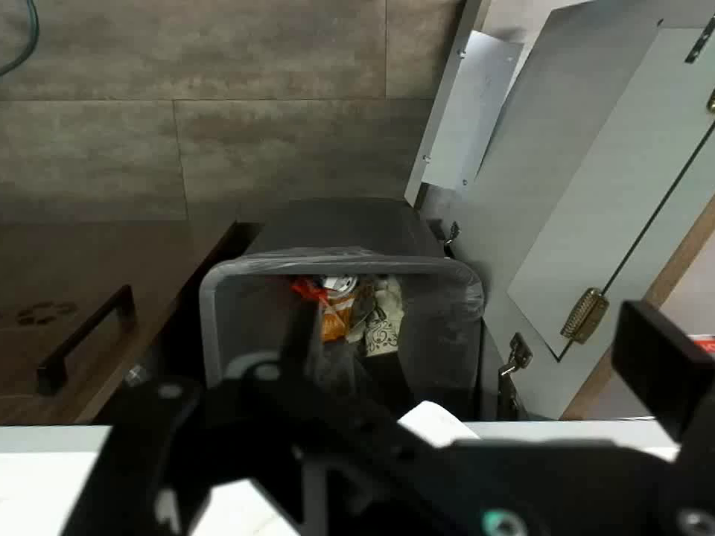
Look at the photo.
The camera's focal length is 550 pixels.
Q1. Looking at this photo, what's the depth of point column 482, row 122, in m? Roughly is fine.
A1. 1.07

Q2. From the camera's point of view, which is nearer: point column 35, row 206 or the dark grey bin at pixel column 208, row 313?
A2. dark grey bin at pixel column 208, row 313

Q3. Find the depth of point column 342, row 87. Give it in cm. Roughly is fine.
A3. 114

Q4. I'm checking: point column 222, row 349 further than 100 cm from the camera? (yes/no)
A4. no

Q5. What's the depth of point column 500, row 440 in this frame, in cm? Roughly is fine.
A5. 46

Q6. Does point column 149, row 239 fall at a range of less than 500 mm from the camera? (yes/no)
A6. no

